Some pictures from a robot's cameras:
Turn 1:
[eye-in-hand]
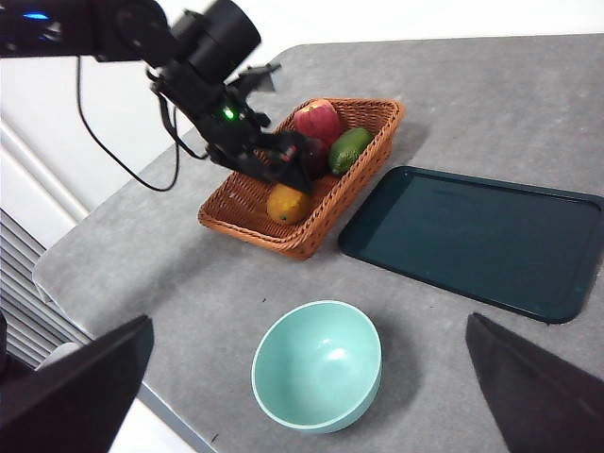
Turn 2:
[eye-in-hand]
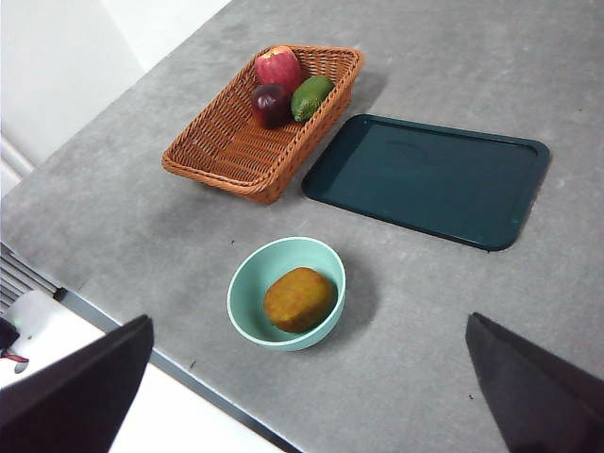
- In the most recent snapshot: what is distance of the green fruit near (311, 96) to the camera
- 591 mm
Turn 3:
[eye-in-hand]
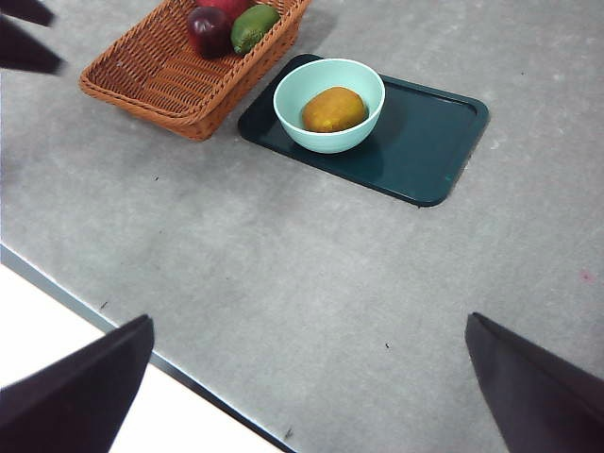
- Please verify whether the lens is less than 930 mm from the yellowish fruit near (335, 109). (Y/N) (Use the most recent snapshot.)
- Y
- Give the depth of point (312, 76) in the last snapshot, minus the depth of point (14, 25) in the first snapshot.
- 164 mm
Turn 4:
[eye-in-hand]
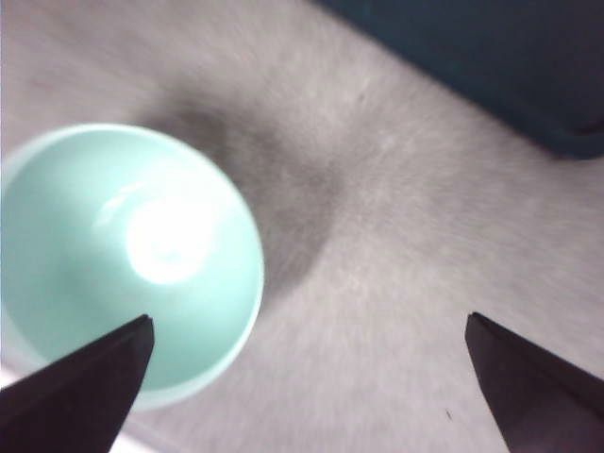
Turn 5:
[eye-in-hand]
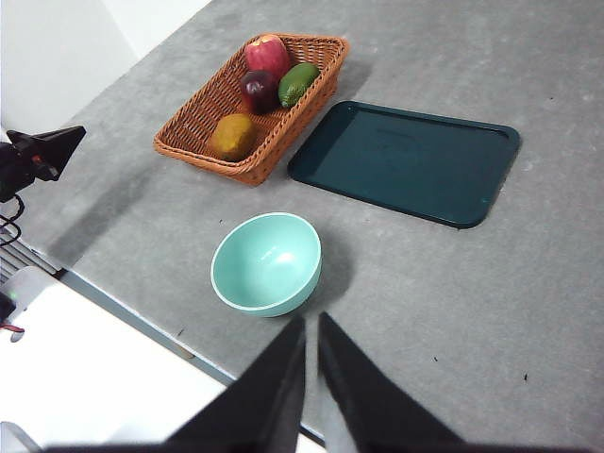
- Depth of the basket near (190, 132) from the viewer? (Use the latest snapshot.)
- 648 mm
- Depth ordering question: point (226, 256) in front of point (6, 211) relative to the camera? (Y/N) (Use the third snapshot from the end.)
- Y
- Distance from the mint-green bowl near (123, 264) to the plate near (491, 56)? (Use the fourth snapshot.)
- 211 mm
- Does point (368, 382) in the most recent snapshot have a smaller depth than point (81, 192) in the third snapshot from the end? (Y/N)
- Y
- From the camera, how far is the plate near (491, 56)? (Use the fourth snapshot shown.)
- 203 mm
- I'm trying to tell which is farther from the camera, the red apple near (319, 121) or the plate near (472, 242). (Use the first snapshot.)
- the red apple
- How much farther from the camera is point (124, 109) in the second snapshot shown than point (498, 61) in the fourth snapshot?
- 622 mm
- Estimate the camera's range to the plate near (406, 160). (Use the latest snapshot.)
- 545 mm
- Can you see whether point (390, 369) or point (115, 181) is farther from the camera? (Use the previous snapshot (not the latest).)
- point (390, 369)
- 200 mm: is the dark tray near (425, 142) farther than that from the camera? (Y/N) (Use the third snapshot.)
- Y
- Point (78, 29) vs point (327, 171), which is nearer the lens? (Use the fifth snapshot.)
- point (327, 171)
